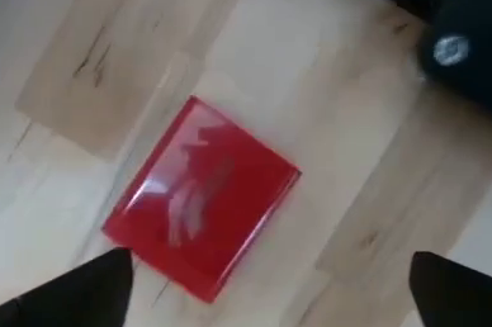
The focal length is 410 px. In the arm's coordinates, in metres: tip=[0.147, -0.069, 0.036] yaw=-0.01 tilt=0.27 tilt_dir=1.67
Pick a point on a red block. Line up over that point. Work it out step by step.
Red block: pixel (203, 200)
Where the gripper would land: (265, 229)
Gap right in the picture: about -0.022 m
Gap up in the picture: about 0.014 m
Picture right, in the arm's axes = (cos(yaw), sin(yaw)) = (cos(-0.01), sin(-0.01)) = (1.000, -0.010)
Picture up, in the arm's axes = (-sin(yaw), cos(yaw)) = (0.010, 1.000)
Move = gap right * picture right + gap up * picture up = -0.022 * (1.000, -0.010) + 0.014 * (0.010, 1.000) = (-0.022, 0.014) m
New position = tip + move = (0.147, -0.069) + (-0.022, 0.014) = (0.125, -0.055) m
Length of the move = sqrt((-0.022)^2 + 0.014^2) = 0.026 m
Already lined up (within 0.02 m)? 0.026 >= 0.02, so no
